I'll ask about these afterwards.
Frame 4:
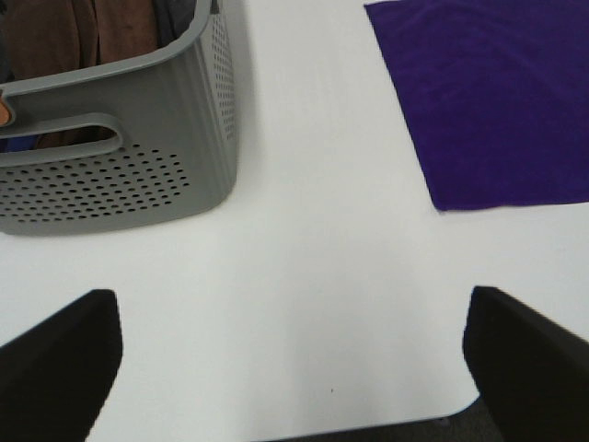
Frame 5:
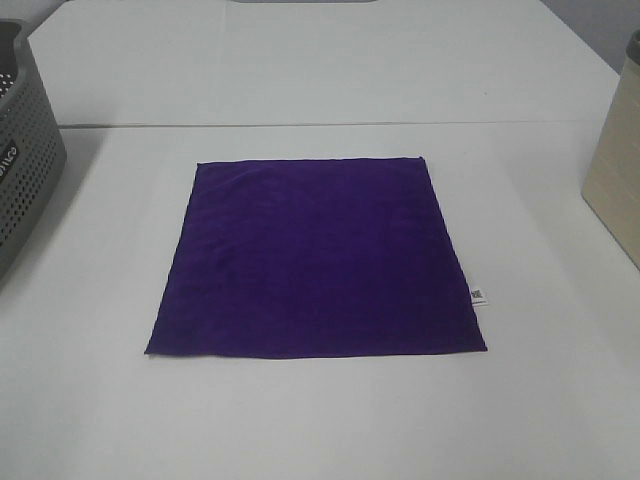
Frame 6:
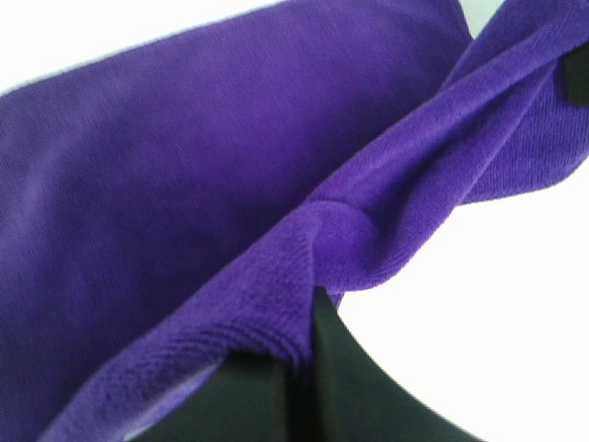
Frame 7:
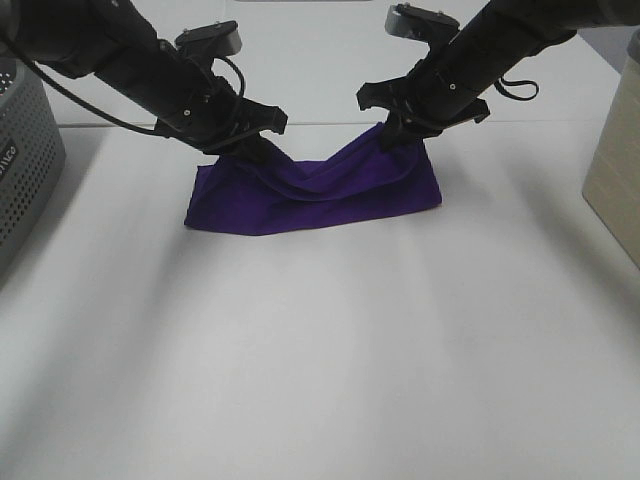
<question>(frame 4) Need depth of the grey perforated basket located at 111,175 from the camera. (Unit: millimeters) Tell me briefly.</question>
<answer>Estimated at 344 millimeters.</answer>
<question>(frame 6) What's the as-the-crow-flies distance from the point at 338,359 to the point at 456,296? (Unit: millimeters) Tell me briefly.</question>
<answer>Roughly 194 millimeters.</answer>
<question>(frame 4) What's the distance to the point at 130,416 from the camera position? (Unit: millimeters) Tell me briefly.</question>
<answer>It's roughly 342 millimeters from the lens.</answer>
